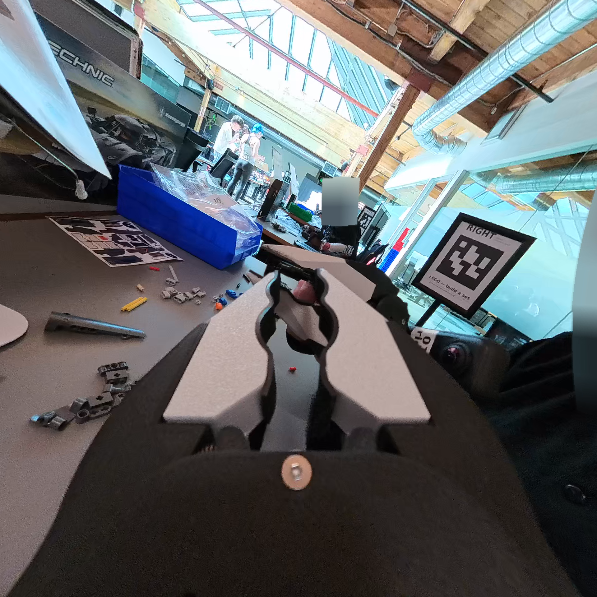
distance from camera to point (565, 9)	154.6 centimetres
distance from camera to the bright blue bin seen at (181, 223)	54.4 centimetres
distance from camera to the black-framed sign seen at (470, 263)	88.9 centimetres
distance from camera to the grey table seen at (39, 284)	29.3 centimetres
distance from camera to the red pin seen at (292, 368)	39.0 centimetres
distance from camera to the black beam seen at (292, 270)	16.4 centimetres
